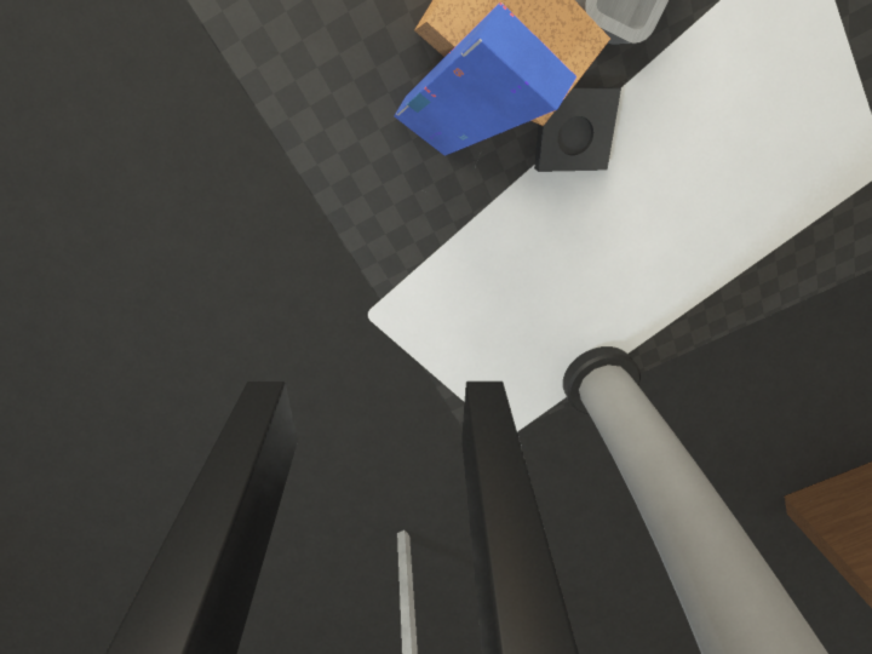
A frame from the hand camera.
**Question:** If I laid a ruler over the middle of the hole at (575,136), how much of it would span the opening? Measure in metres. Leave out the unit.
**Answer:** 0.033

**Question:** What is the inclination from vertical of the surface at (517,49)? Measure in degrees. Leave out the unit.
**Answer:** 69

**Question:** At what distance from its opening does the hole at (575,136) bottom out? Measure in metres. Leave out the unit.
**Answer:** 0.007

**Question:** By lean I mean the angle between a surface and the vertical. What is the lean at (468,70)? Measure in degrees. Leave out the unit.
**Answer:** 21

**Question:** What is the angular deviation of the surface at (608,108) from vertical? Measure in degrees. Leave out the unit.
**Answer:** 90

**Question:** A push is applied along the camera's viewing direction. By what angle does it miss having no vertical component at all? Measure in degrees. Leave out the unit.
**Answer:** 60

